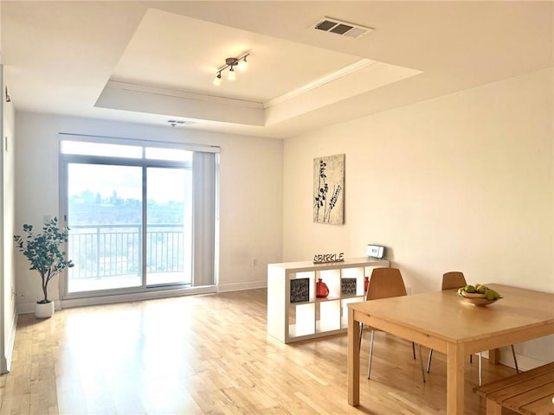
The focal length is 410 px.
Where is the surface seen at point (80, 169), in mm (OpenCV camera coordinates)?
(-2753, -526, 5691)

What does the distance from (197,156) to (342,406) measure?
178 inches

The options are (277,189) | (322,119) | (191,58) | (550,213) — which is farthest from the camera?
(277,189)

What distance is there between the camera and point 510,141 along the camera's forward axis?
3652mm

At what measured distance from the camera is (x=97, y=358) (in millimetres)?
3684

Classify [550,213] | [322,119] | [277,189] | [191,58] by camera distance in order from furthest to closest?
[277,189] > [322,119] > [191,58] > [550,213]

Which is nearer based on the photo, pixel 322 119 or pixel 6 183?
pixel 6 183

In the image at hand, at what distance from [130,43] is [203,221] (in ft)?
10.7

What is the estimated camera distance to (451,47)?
115 inches

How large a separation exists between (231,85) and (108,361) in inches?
132

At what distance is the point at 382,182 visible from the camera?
503 centimetres

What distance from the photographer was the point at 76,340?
164 inches

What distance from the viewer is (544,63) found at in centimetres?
327

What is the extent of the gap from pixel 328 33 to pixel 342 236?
3.43m

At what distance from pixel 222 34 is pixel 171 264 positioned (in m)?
4.06

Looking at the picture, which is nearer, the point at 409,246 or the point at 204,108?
the point at 409,246

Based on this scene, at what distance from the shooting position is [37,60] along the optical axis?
3.31 m

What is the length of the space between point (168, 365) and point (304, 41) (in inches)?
112

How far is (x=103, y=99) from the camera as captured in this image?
16.2 feet

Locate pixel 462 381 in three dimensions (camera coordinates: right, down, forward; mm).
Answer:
(1008, 947, 2211)

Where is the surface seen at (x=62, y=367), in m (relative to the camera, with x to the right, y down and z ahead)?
(-1.83, 1.37, 3.48)

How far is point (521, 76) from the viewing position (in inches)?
140

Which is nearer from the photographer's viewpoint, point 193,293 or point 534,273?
point 534,273
